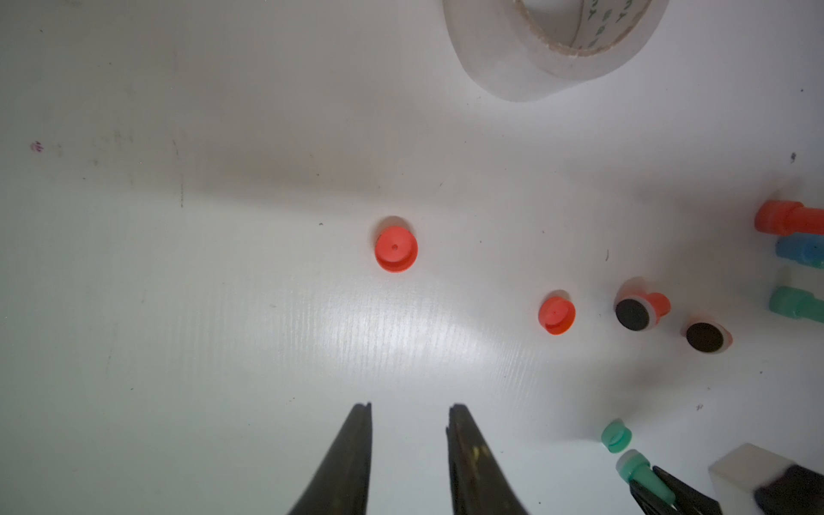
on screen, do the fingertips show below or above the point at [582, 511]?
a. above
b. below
a.
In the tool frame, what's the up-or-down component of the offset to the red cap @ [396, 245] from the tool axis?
14 mm up.
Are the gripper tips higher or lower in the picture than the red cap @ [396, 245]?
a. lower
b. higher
a.
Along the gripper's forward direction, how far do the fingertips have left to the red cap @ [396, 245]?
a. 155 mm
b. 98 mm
b.
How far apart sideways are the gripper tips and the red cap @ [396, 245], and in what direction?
9 mm left.
